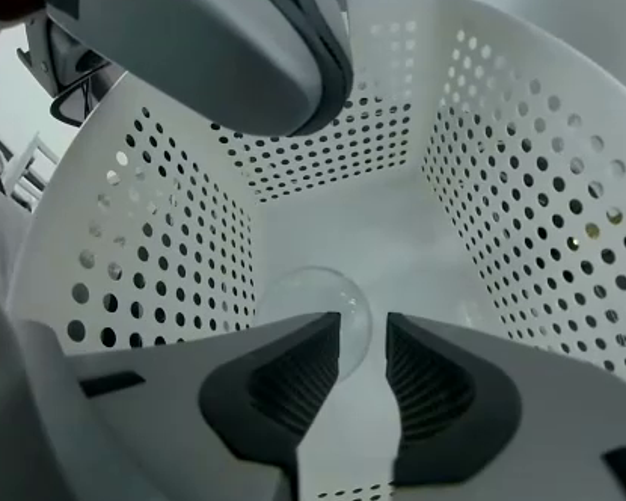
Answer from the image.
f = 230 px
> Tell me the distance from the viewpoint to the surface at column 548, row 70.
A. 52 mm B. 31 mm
A
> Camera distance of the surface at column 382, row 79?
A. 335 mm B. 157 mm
B
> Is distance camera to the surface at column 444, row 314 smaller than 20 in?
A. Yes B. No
A
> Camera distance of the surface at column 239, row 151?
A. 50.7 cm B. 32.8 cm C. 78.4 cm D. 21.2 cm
D
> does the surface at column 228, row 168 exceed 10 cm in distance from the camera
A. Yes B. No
A
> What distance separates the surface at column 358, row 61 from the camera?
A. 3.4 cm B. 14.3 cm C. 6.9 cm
B
